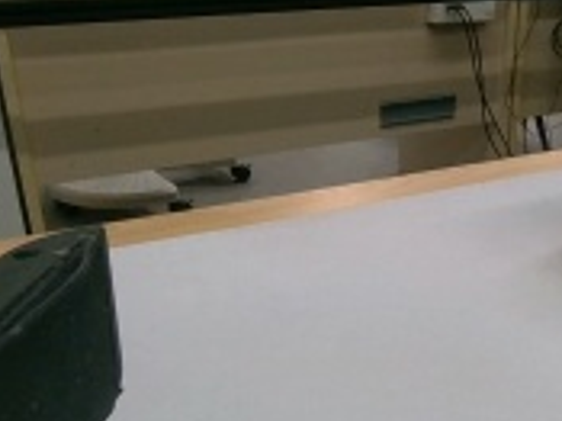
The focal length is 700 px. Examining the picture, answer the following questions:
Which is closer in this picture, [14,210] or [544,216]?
[544,216]

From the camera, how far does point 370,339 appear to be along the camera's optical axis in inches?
13.87

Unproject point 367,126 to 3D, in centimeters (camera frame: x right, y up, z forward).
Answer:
(21.4, 20.3, 168.0)

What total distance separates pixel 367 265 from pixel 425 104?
1342 millimetres

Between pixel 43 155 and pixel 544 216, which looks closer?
pixel 544 216

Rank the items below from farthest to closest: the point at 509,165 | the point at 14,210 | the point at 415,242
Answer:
the point at 14,210 > the point at 509,165 > the point at 415,242

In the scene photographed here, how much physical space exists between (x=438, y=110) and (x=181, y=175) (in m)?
0.949

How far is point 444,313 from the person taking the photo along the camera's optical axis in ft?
1.212

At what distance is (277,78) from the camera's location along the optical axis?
1563mm

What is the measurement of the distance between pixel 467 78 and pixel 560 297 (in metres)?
1.412

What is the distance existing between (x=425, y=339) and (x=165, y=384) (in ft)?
0.420

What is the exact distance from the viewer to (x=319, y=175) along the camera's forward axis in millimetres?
2333

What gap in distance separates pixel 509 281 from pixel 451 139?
5.335 feet

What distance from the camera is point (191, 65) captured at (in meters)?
1.494

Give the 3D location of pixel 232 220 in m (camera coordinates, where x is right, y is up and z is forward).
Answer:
(-0.035, -0.007, 0.548)

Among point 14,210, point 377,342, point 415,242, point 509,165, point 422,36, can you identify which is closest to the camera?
point 377,342

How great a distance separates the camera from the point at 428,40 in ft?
5.337

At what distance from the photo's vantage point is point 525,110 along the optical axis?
178.8cm

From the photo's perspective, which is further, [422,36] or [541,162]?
[422,36]

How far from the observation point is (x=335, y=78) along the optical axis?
160.2 cm

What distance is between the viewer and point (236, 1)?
45.69 inches

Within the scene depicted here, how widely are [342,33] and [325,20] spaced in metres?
0.051

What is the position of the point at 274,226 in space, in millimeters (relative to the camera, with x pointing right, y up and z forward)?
(-3, -11, 494)
